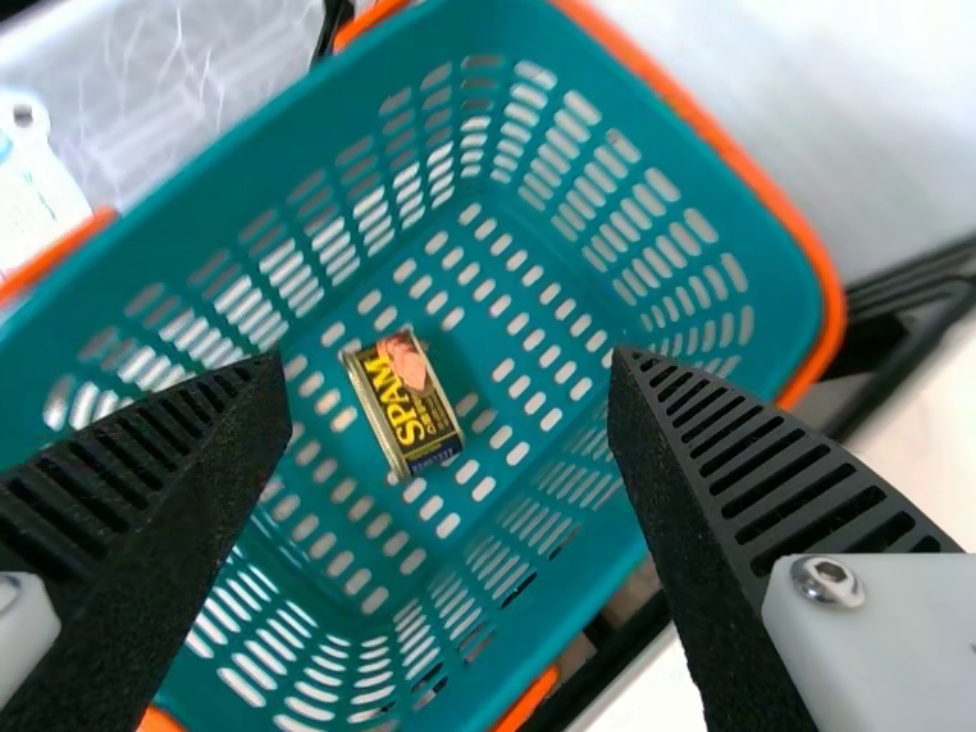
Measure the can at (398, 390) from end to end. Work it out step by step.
Real size ≈ 9.0 cm
Edge pixels: (376, 342), (433, 464)
Size in the image = √((433 - 376)² + (464 - 342)²) = 135 px
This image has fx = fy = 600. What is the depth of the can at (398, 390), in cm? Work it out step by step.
Distance = focal length × real size / size in the image = 600 × 9.0 / 135 = 40.0 cm
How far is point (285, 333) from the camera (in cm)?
42.4
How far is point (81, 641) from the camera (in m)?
0.068
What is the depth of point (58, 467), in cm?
8.8
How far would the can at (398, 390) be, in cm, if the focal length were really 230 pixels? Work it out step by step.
Distance = focal length × real size / size in the image = 230 × 9.0 / 135 = 15.3 cm
